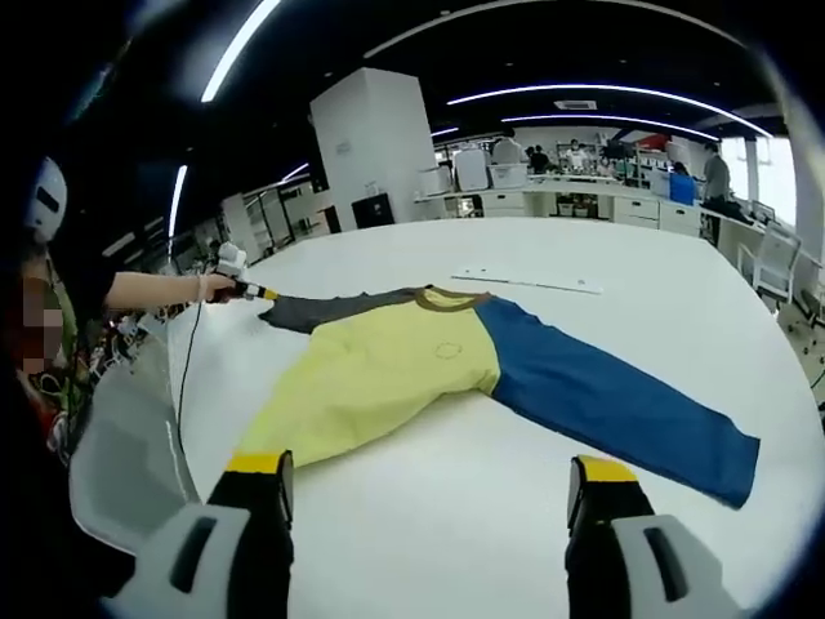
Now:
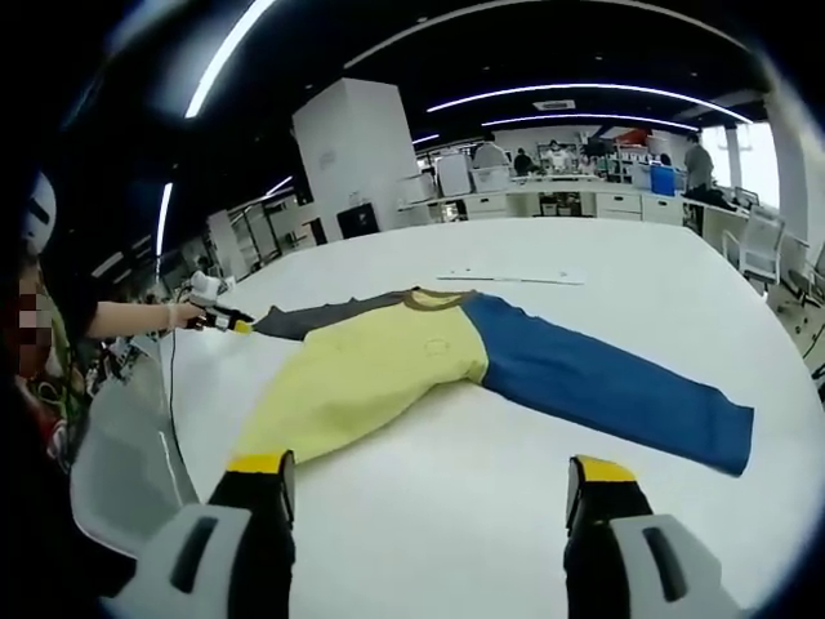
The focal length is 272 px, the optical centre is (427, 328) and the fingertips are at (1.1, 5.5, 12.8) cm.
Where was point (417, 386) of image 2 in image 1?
[425, 393]
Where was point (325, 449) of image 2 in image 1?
[330, 452]
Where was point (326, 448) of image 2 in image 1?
[331, 451]
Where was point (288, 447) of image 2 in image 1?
[287, 447]
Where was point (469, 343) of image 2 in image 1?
[482, 350]
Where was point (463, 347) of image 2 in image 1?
[475, 354]
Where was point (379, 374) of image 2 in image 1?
[387, 377]
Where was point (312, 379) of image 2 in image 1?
[318, 377]
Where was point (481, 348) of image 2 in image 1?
[493, 356]
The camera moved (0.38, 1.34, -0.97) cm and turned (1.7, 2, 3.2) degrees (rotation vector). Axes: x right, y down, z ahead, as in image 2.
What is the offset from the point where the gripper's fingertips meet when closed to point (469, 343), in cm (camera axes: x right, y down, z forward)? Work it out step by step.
Match in image 1: (482, 350)
Lens distortion: small
Corrected for the turn = (482, 350) rotated by (-1.7, -2, -3.2) degrees = (474, 355)
Parallax in y = 355 - 343 = 12 px
Pixels from centre = 355 - 328 = 27 px
Depth = (focal length × move down - pixels from centre × move ahead) / parallax = (272 × 1.34 - 27 × (-0.97)) / 12 = (364.48 - (-26.19)) / 12 = 390.67 / 12 = 32.6 cm
Right of the camera = (x - centre x) × depth / focal length = (469 - 427) × 32.6 / 272 = 5.0 cm
Down from the camera = (y - centre y) × depth / focal length = (343 - 328) × 32.6 / 272 = 1.8 cm
Offset = (right, down, depth) - fingertips = (5.0, 1.8, 32.6) - (1.1, 5.5, 12.8) = (3.9, -3.7, 19.8) cm
If I closed now, would that point be between the fingertips? no
